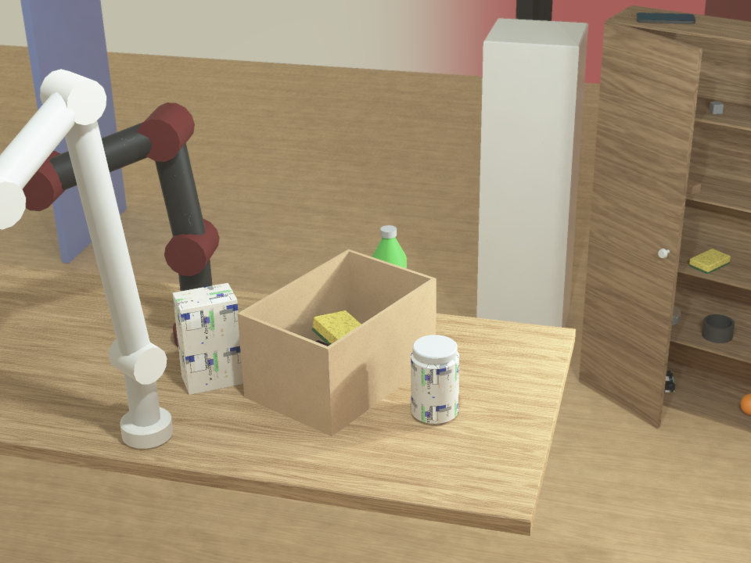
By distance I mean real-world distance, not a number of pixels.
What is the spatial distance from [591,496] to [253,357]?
1602 millimetres

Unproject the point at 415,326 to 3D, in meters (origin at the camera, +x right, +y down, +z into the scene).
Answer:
(0.070, 0.079, 2.136)

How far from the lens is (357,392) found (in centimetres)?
204.7

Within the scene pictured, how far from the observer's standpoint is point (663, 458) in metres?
3.520

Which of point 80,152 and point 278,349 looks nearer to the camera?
point 80,152

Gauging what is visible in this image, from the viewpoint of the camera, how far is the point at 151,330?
2.344 metres

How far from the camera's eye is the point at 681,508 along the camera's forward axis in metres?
3.318

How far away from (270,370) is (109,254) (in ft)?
1.219

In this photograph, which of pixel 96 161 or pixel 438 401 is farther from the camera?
pixel 438 401

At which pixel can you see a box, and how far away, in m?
(208, 338), 2.102 m

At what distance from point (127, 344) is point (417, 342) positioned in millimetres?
474

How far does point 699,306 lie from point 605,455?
0.581m

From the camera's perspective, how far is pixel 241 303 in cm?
243.2

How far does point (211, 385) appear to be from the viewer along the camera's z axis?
2147 millimetres

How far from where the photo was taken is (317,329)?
7.092 ft

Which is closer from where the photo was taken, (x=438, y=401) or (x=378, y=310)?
(x=438, y=401)

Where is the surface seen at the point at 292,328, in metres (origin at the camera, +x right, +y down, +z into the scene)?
(-0.148, 0.084, 2.177)

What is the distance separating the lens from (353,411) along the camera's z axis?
6.739 ft
